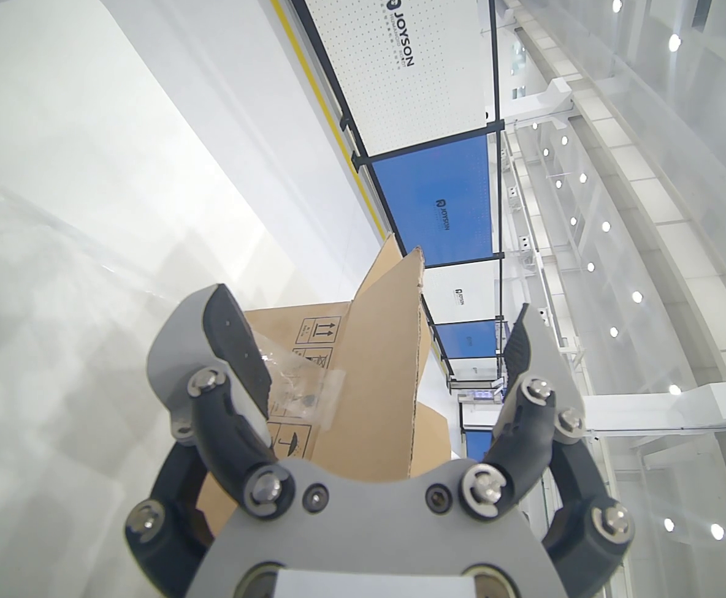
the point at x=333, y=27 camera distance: 166 cm
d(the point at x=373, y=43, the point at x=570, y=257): 902 cm
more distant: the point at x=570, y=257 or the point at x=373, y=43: the point at x=570, y=257
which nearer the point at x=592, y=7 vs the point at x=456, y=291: the point at x=456, y=291
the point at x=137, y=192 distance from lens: 28 cm
